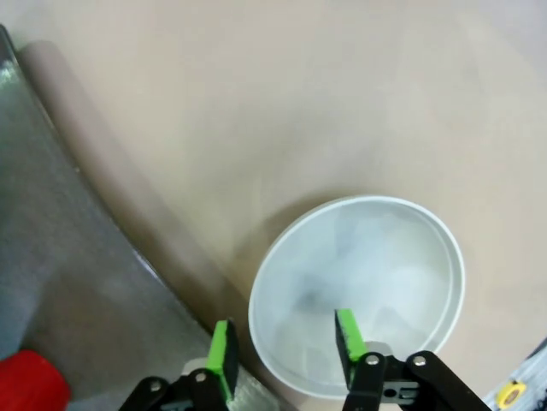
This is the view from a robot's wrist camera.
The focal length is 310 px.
1. What's the range from the camera to the bowl at pixel 376,265? I need it in mm. Format: JSON
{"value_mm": 169}
2. What's the distance to the spot at 442,87 from the camera position? I need it in mm. Format: JSON
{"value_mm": 179}
3. Please tell me the depth of the spot at 368,162 as seen from the camera. I need it in mm. Format: JSON
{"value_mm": 181}
